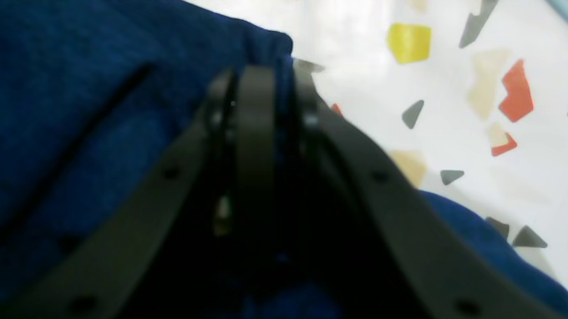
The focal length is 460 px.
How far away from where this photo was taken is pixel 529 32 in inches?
4.81

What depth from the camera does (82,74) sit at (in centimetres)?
10.1

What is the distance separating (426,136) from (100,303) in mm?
95

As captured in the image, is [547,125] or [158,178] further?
[547,125]

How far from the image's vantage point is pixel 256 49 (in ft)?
0.37

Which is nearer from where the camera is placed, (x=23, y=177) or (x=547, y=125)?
(x=23, y=177)

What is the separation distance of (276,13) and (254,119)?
3.9 centimetres

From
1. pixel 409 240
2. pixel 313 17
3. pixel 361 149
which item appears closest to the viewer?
pixel 409 240

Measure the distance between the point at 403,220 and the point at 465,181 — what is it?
0.06 m

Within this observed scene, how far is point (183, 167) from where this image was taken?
0.280 feet

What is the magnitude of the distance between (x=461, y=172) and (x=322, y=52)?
0.05 metres

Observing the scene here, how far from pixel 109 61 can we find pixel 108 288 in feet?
0.19

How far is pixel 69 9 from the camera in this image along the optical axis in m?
0.10

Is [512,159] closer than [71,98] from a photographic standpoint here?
No

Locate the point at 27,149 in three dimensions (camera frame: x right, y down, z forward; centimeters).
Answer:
(-5.8, -0.2, 10.2)

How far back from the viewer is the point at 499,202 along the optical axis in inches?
5.18

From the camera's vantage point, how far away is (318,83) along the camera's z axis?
12.1cm

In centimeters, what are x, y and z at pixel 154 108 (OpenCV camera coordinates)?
(-3.1, -1.2, 10.8)

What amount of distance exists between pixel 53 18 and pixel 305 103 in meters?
0.06

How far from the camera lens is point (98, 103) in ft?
0.34

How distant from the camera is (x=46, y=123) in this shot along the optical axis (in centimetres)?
10.2

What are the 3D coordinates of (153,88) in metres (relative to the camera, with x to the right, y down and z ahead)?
(-0.031, -0.017, 0.106)

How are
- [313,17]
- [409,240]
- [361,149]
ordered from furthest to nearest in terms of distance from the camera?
[313,17], [361,149], [409,240]
